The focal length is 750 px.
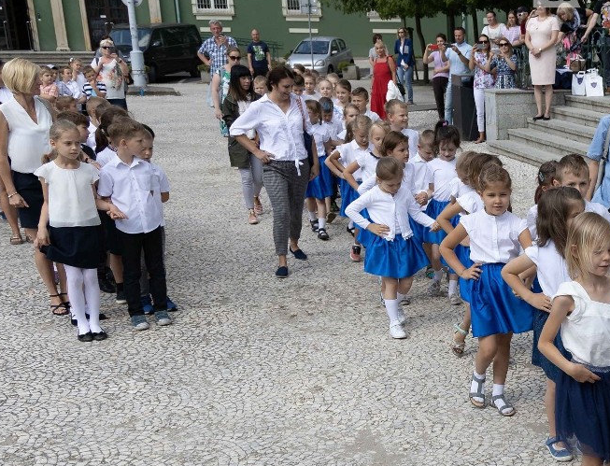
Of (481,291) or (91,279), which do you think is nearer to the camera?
(481,291)

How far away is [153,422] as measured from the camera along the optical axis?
429 centimetres

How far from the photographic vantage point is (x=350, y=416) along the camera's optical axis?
14.1 ft

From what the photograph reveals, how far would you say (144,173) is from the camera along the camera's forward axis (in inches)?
222

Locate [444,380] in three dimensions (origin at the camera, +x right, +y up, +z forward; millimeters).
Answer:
(864, -918, 4698)

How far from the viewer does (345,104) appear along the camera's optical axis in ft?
29.3

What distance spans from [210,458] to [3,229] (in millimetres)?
5833

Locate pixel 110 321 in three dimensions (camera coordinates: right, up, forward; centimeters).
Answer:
(-155, -71, 592)

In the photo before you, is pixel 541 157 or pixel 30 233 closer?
pixel 30 233

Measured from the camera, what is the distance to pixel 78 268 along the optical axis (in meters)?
5.45

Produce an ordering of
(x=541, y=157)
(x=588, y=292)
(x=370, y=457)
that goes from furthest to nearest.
1. (x=541, y=157)
2. (x=370, y=457)
3. (x=588, y=292)

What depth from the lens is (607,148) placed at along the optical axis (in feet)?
16.2

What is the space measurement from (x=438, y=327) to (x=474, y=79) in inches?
330

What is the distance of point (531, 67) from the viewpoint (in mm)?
11924

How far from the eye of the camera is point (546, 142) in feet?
36.7

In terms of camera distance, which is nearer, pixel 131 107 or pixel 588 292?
pixel 588 292

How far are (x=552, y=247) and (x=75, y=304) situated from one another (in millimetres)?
3502

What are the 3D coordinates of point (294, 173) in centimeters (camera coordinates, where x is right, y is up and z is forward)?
(-9, 54, 683)

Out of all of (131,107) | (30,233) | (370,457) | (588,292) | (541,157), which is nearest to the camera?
(588,292)

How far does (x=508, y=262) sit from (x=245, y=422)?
1.71 m

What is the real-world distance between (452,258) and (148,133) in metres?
2.55

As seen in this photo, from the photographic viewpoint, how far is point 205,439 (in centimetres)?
410

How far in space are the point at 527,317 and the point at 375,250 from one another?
148 centimetres
